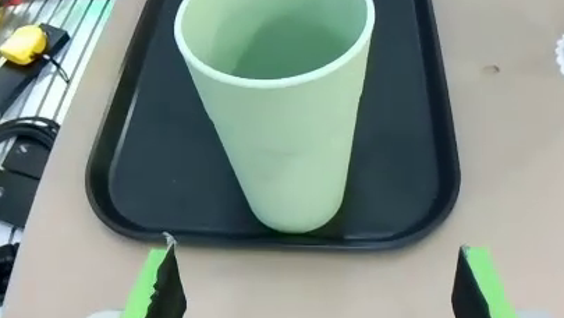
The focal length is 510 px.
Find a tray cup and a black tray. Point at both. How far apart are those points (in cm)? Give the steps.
Tray cup: at (273, 28), depth ≈ 26.8 cm
Black tray: at (159, 172), depth ≈ 35.2 cm
Offset across the image ≈ 12.4 cm
Depth offset = 35.2 - 26.8 = 8.4 cm
Straight-line distance = √(offset across the image² + depth offset²) = √(12.4² + 8.4²) = 15.0 cm
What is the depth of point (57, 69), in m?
0.627
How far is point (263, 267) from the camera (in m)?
0.308
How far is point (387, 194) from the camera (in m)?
0.333
